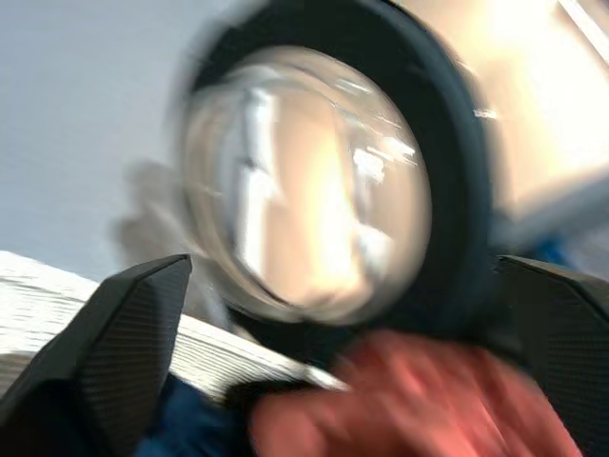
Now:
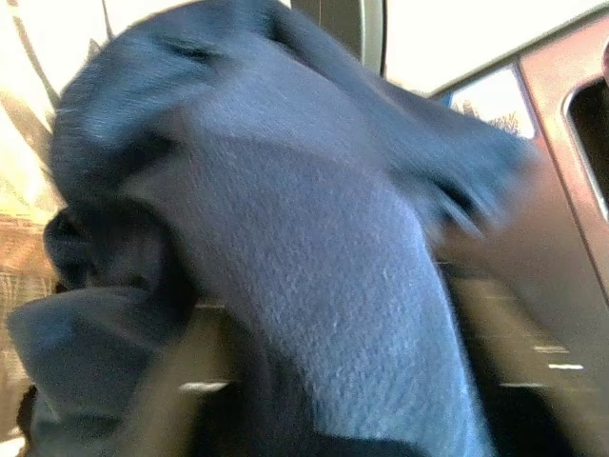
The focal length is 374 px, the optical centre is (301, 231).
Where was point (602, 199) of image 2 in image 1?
out of view
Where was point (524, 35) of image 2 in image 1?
out of view
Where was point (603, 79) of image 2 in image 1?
out of view
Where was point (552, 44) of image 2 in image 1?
out of view
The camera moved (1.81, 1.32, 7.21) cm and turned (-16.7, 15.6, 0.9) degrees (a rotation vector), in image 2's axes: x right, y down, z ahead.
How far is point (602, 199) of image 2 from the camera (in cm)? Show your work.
Same point in image 1: out of view, so can't triangulate
Estimated depth ≈ 21.6 cm
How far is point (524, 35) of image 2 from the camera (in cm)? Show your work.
Same point in image 1: out of view, so can't triangulate
Estimated depth ≈ 25.0 cm
